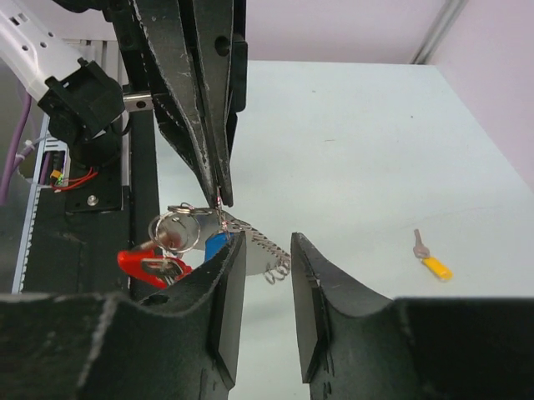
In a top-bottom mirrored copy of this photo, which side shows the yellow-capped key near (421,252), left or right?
right
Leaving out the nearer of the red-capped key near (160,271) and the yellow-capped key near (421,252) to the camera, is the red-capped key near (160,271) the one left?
no
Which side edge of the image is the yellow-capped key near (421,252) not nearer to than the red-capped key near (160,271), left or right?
left
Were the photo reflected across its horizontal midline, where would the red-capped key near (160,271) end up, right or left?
left
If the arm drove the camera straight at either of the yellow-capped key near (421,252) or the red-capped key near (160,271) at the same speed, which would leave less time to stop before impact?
the red-capped key
